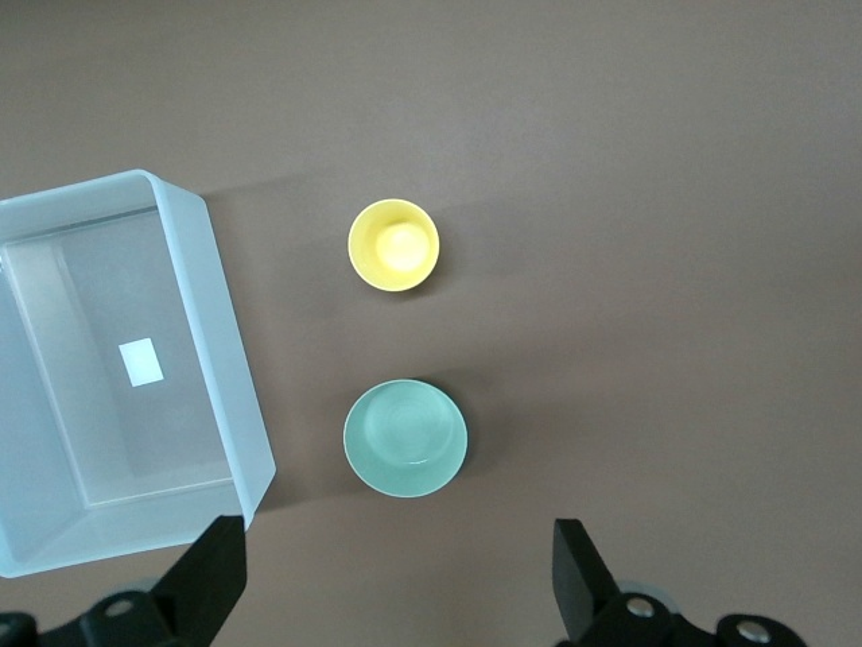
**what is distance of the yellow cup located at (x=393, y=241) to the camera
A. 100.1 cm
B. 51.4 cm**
B

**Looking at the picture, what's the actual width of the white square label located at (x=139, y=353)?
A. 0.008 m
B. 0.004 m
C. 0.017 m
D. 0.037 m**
D

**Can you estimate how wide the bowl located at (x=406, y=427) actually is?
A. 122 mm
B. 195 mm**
A

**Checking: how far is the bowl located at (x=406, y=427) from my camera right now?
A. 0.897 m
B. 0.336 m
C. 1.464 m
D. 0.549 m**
D

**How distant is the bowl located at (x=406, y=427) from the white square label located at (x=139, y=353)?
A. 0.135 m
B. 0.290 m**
B

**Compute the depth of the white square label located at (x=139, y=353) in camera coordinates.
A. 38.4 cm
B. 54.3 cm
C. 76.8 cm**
B

